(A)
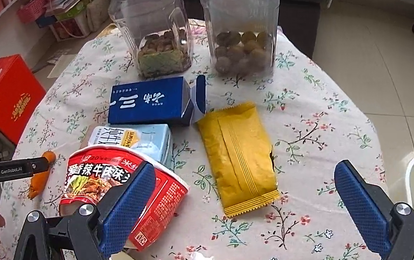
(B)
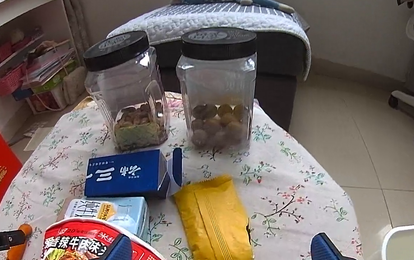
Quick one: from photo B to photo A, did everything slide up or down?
up
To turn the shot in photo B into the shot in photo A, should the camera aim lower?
yes
